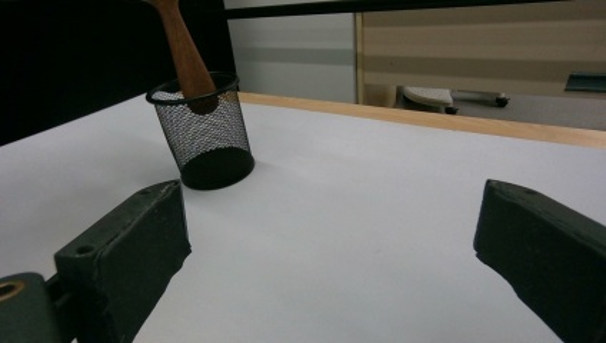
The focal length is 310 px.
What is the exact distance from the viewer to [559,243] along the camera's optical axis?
0.069 meters

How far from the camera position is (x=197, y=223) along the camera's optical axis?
0.911 feet

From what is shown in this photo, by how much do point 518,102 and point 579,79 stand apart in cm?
80.7

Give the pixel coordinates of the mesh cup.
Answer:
(200, 132)

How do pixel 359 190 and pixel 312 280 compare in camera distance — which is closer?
pixel 312 280

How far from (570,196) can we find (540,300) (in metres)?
0.247

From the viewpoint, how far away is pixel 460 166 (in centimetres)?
31.1

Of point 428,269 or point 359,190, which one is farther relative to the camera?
point 359,190

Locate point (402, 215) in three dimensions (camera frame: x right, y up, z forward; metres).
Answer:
(0.084, -0.036, 0.260)

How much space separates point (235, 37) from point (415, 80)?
1004 mm

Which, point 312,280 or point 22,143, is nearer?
point 312,280

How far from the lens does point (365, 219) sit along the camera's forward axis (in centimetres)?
26.0

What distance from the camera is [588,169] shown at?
28.5 centimetres

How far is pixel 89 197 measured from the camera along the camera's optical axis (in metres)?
0.333

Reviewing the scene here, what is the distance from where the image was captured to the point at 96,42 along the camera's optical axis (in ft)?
3.375

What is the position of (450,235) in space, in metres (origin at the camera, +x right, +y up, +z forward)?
(0.114, -0.048, 0.236)

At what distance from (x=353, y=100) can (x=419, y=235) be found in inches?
54.68

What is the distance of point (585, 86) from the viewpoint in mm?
1076
